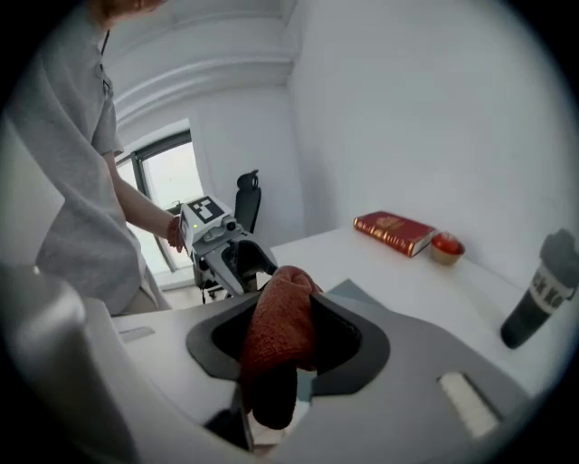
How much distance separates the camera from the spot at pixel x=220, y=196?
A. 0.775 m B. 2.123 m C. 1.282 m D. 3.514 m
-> C. 1.282 m
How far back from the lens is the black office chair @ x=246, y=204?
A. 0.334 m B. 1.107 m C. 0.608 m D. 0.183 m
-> B. 1.107 m
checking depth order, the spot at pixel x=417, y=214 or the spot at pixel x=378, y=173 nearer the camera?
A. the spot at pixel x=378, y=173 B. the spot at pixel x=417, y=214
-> B. the spot at pixel x=417, y=214
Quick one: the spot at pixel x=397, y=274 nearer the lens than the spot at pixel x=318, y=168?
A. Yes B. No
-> A. Yes
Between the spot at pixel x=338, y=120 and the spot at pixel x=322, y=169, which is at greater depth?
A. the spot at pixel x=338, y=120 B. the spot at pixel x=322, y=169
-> B. the spot at pixel x=322, y=169
